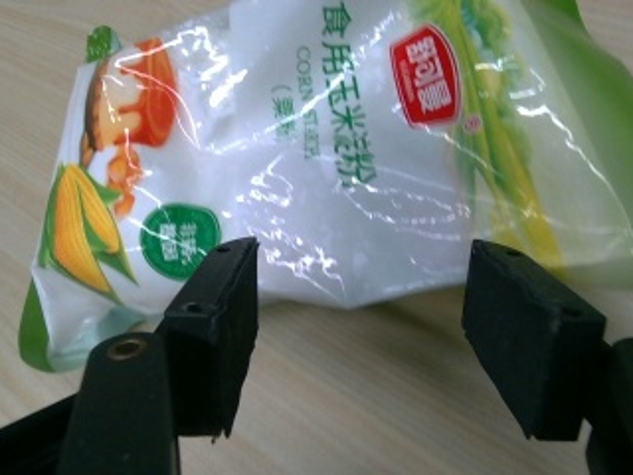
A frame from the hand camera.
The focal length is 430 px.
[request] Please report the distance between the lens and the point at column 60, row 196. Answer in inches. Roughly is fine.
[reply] about 6 inches
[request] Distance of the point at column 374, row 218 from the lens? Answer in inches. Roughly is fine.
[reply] about 5 inches
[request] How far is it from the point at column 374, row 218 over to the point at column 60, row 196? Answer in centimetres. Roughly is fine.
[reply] about 11 centimetres
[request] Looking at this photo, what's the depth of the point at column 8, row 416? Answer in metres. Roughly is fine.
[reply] about 0.17 metres
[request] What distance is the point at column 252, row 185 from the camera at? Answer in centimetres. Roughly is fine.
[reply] about 14 centimetres
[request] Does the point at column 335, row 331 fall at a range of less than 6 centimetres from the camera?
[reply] no
